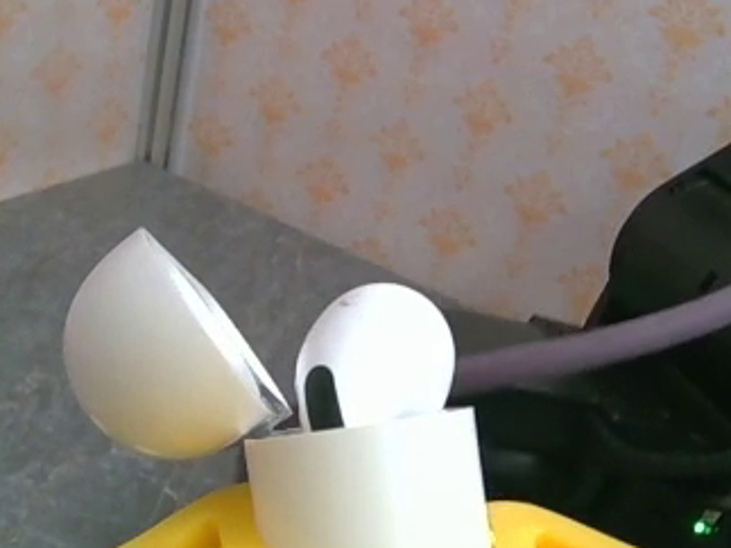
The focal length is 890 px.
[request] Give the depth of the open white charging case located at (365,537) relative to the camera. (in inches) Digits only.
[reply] 3.0
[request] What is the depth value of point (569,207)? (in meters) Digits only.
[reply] 0.779
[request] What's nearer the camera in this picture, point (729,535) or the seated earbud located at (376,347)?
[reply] seated earbud located at (376,347)
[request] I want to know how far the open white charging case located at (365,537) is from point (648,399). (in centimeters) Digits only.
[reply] 18.1
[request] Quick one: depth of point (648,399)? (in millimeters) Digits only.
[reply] 240
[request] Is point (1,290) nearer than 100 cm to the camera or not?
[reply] yes
